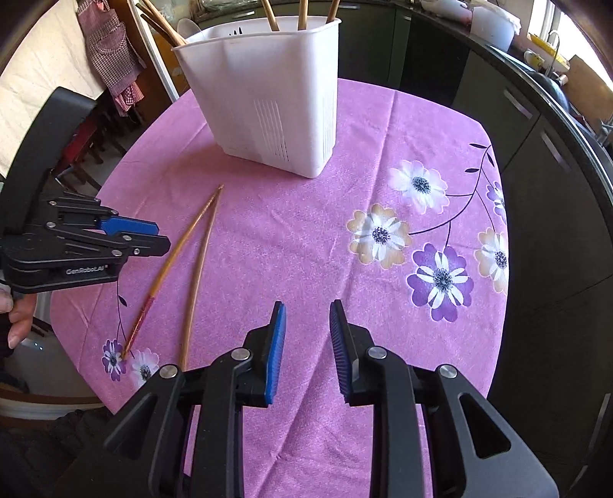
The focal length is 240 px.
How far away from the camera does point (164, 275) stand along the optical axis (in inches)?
8.30

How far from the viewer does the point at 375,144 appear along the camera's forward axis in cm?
25.6

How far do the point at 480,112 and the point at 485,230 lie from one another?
66.7cm

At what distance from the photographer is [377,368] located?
0.07m

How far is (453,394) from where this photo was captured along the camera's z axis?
0.176ft

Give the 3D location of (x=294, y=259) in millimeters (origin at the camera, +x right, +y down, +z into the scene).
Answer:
(-8, 6, 208)

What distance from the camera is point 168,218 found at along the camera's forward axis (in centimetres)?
23.9

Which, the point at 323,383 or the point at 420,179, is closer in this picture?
the point at 323,383

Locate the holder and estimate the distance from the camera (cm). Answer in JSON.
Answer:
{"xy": [268, 96], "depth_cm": 15.4}

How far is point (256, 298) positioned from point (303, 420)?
0.365 feet

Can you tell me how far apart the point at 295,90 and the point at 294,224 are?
120 mm

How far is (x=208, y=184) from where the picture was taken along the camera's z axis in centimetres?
25.1

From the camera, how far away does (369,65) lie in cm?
124.1

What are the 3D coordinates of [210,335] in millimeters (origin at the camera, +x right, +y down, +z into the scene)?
(-83, 73, 186)

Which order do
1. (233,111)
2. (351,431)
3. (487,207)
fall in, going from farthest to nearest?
(487,207) → (233,111) → (351,431)

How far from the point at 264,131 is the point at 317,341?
190mm

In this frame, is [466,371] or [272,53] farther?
[466,371]

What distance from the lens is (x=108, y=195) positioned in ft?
0.89
